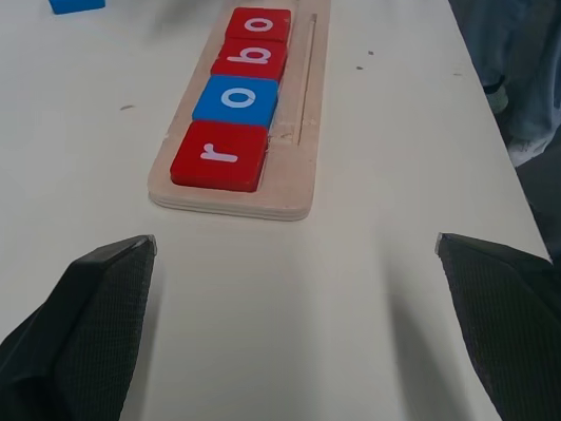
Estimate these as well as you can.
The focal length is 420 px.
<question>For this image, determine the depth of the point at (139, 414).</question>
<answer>I'd say 10.8 centimeters.</answer>
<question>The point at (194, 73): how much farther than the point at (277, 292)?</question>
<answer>Around 6.8 centimeters, I think.</answer>
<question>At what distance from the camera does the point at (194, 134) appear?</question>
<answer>16.1 centimeters.</answer>
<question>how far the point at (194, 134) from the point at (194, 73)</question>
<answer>Around 5.4 centimeters.</answer>
